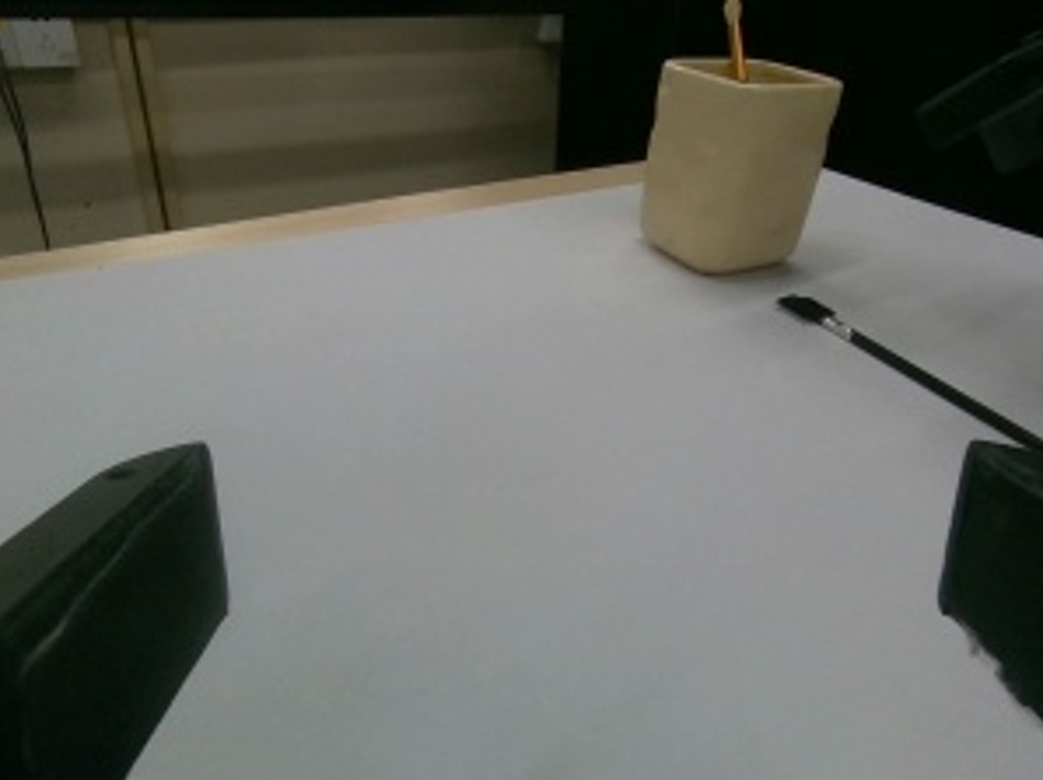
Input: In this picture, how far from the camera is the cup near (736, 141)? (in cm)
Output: Approximately 41.4 centimeters
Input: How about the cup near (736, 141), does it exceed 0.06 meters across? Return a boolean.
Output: True
